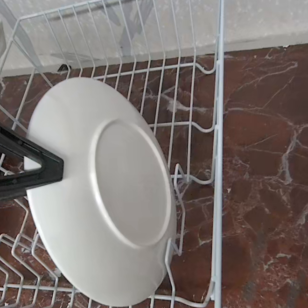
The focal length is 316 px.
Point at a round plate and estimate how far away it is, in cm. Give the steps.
Pixel: (107, 203)
Opposite edges: (71, 78), (127, 305)
Apparent size = √((127 - 71)² + (305 - 78)²) = 234 px
Real size ≈ 20.3 cm
Depth = focal length × real size / apparent size = 316 × 20.3 / 234 = 27.4 cm
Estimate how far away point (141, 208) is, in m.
0.30
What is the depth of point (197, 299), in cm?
36.1
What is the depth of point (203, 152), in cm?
44.4
